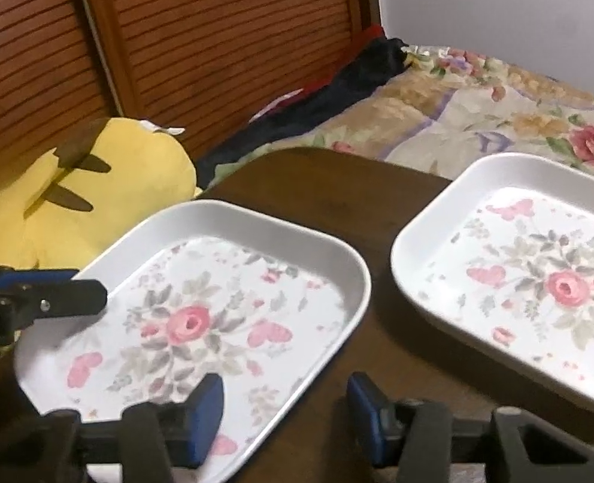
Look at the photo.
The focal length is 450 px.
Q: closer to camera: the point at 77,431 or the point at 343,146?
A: point at 77,431
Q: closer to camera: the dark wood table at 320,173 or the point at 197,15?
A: dark wood table at 320,173
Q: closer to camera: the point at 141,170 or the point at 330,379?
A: point at 330,379
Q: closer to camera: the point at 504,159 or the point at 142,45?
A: point at 504,159
